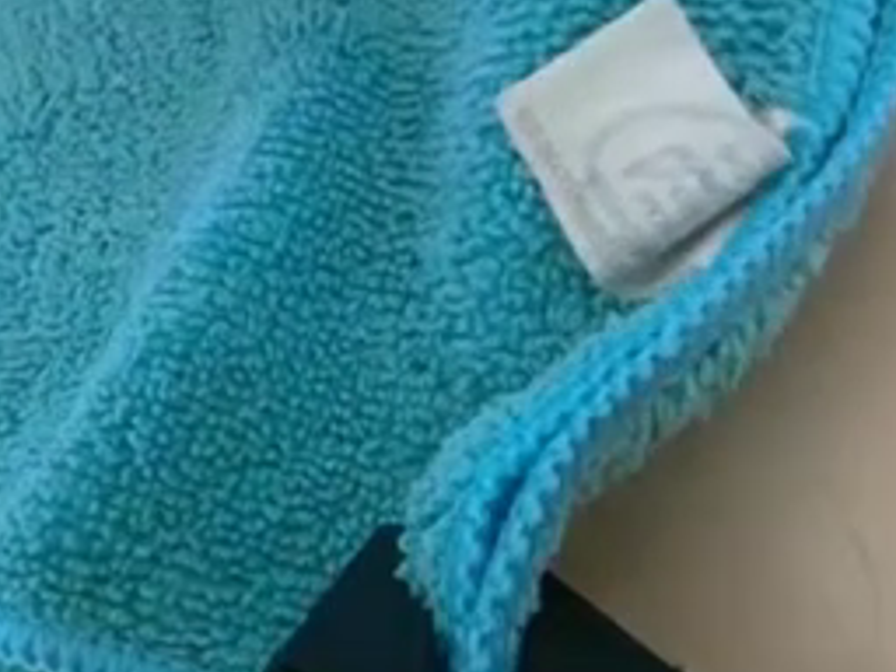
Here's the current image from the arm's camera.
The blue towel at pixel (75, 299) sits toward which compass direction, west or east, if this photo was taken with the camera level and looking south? east
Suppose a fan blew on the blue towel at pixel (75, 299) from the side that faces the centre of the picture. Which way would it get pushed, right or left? left
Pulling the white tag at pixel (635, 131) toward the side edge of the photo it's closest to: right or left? right
